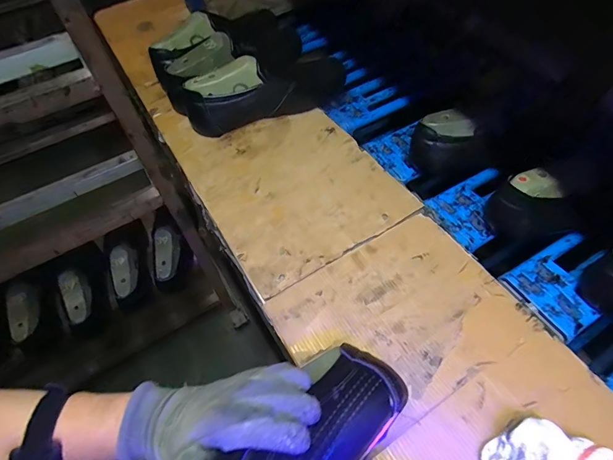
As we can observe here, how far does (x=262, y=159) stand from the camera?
52.7cm

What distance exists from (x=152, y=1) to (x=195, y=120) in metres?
0.46

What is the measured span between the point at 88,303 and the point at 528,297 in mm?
702

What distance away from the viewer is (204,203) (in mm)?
480

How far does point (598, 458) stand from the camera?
282mm

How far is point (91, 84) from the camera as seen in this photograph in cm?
42.4

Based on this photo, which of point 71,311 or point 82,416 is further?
point 71,311

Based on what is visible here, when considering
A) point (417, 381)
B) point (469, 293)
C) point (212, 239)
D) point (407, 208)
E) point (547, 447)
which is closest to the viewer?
point (547, 447)

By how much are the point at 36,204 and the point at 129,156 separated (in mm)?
171

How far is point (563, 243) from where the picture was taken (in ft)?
1.51

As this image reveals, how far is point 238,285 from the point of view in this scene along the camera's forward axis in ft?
3.58

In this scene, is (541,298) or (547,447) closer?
(547,447)

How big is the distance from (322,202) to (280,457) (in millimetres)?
308

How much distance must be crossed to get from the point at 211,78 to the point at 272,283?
31.1 cm

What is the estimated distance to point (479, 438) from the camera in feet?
1.04

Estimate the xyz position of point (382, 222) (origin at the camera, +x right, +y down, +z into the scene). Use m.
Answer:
(0.097, -0.009, 0.453)

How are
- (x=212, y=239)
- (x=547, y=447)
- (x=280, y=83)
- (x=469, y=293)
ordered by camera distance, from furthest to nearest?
(x=212, y=239) → (x=280, y=83) → (x=469, y=293) → (x=547, y=447)

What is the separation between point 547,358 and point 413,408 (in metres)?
0.14

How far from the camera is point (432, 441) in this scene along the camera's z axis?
317mm

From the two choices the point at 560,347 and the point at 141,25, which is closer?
the point at 560,347

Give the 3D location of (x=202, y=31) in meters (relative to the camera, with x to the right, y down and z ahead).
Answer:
(-0.171, -0.327, 0.587)

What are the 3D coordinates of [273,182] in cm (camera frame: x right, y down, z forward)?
(-4.6, -6.7, 49.8)

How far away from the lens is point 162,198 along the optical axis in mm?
596
